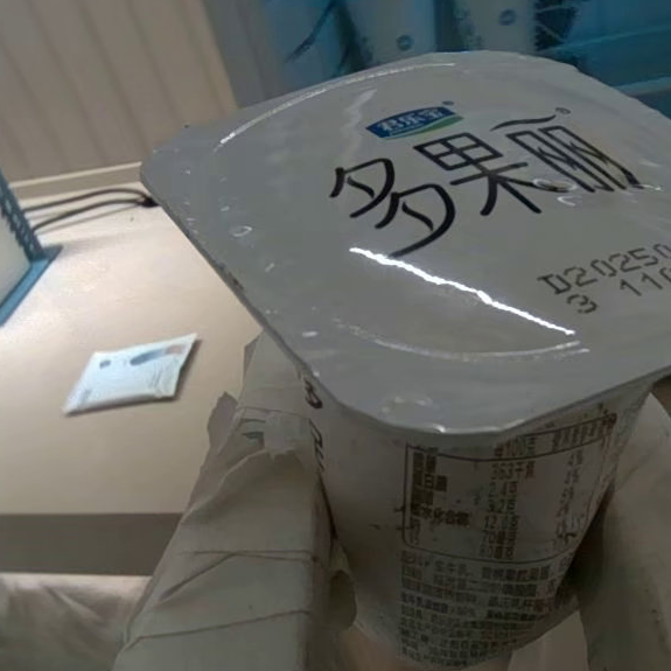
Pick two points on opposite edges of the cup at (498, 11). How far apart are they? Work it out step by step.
True span ~ 6.0 cm
Edge pixels: (454, 11), (533, 11)
Apparent span = 533 - 454 = 79 px
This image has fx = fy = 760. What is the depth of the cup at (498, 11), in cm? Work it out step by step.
Depth = focal length * true span / apparent span = 760 * 6.0 / 79 = 57.7 cm
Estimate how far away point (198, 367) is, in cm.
76.7
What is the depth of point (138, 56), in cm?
109.7
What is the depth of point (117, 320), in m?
0.888
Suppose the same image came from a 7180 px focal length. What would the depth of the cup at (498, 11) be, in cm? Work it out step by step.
Depth = focal length * true span / apparent span = 7180 * 6.0 / 79 = 545.3 cm
